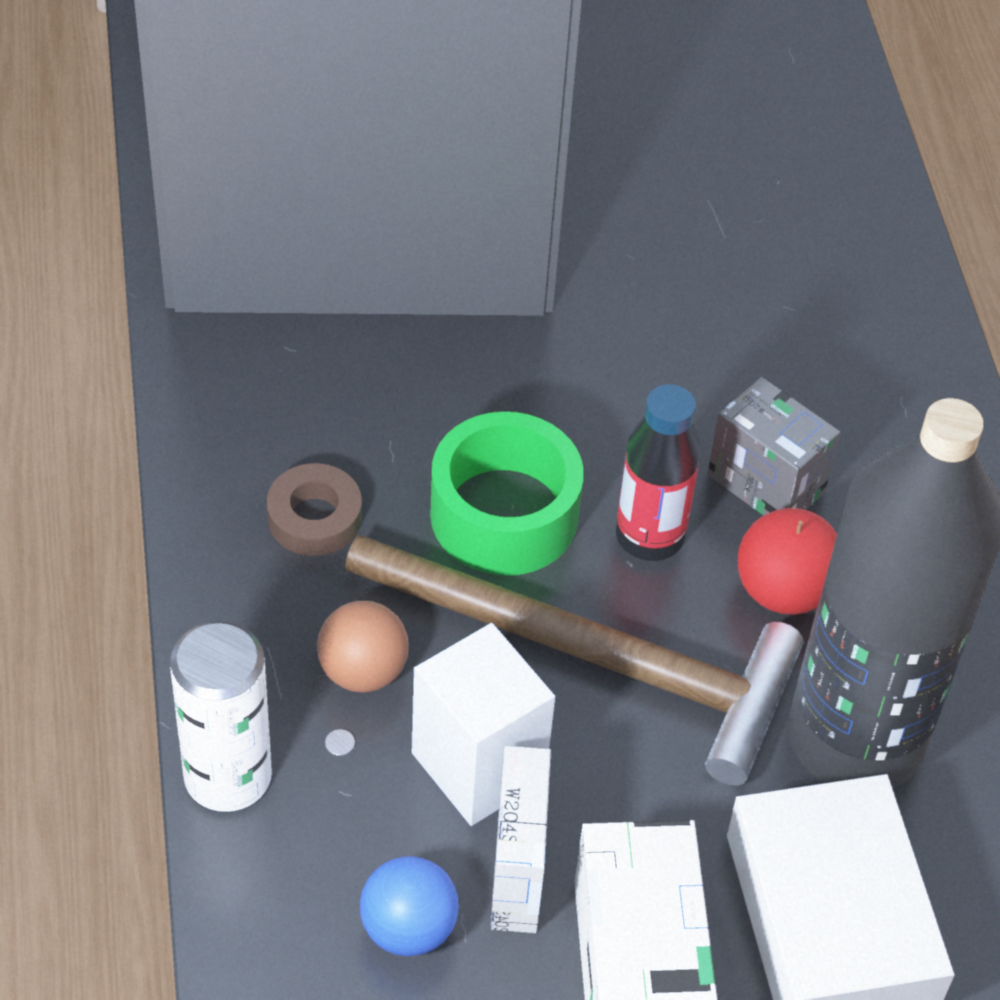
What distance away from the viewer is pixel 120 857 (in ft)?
8.014

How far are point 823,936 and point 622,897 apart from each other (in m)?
0.119

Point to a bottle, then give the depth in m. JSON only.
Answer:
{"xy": [897, 603], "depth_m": 1.308}

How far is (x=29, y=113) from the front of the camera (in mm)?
3086

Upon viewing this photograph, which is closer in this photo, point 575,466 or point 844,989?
point 844,989

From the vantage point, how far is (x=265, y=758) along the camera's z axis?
4.655 feet

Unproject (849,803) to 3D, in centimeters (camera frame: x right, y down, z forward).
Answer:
(20.6, 17.9, 140.7)

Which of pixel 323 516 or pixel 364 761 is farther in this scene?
pixel 323 516

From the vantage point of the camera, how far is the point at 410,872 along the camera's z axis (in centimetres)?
135.9

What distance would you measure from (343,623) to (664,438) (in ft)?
0.752

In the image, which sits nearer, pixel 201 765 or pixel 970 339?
pixel 201 765

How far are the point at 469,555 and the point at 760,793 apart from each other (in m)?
0.262

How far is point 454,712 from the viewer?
137.5 centimetres

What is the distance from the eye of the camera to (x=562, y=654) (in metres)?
1.520

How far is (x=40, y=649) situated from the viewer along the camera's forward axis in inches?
102.00

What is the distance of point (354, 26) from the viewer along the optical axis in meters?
1.474

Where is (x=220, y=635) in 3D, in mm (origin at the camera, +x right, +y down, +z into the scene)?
(-159, 77, 1357)

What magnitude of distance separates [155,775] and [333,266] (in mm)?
998
